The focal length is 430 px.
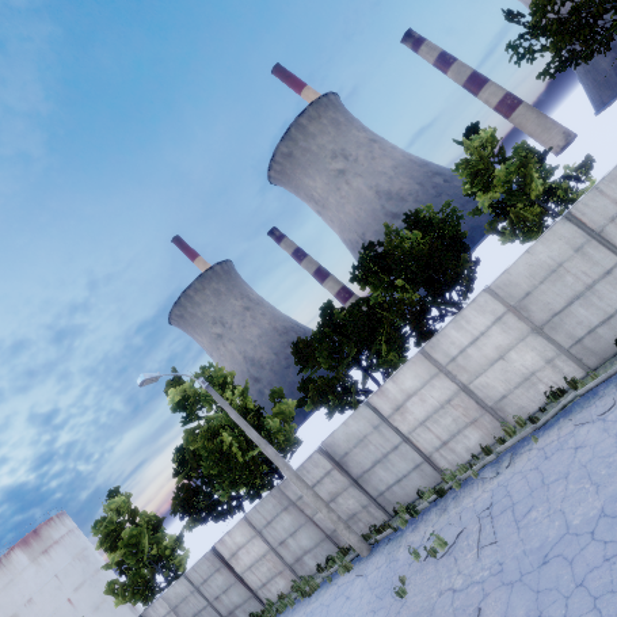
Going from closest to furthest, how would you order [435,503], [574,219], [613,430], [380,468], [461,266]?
[613,430], [574,219], [435,503], [380,468], [461,266]

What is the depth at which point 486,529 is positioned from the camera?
38.9 feet

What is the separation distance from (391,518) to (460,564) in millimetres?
5874

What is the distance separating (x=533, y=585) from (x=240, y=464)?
13.3 metres

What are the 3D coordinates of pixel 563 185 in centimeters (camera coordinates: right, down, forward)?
(922, -458, 1683)

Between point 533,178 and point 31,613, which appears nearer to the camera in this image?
point 533,178

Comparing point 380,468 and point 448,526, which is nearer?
point 448,526

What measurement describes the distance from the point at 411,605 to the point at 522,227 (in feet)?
43.6

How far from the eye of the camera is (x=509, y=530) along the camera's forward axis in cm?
1115

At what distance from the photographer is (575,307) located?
1334 cm

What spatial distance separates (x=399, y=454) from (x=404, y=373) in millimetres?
3182

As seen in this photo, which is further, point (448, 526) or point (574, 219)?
point (448, 526)

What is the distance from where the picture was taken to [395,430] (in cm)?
1632

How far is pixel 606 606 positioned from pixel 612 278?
839 centimetres

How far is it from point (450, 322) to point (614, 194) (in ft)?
18.0

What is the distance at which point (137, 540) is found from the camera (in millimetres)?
26593

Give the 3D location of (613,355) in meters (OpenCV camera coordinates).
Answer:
(8.52, 1.30, 13.41)

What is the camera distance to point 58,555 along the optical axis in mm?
49418

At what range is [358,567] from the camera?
16.2m

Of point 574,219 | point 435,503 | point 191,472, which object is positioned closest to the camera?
point 574,219

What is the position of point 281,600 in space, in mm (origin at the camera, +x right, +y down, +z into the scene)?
(-1293, 12373, 19140)

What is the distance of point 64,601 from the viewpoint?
47076 millimetres

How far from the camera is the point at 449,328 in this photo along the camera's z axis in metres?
14.8
